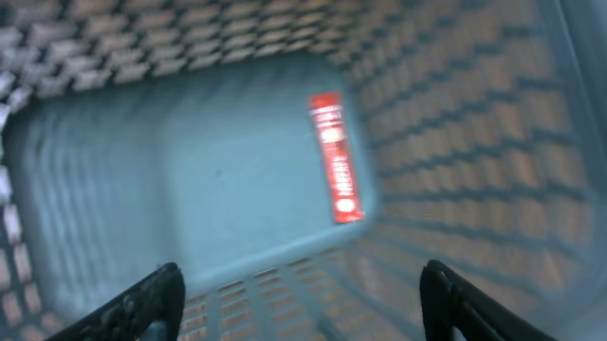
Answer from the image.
The camera is separated from the surface at (45, 65) by 24.2 cm.
The estimated depth of the surface at (590, 18) from the camera is 15.9 cm.
Relative to the camera, the surface at (105, 132) sits at a depth of 30.6 cm.
From the lens, the surface at (526, 258) is about 20.4 cm away.
Relative to the camera, the surface at (387, 150) is deeper than the surface at (469, 170) by 9.2 cm.
The depth of the surface at (411, 118) is 30.1 cm.
Straight-line distance, the surface at (590, 18) to the surface at (526, 258): 14.5 cm.
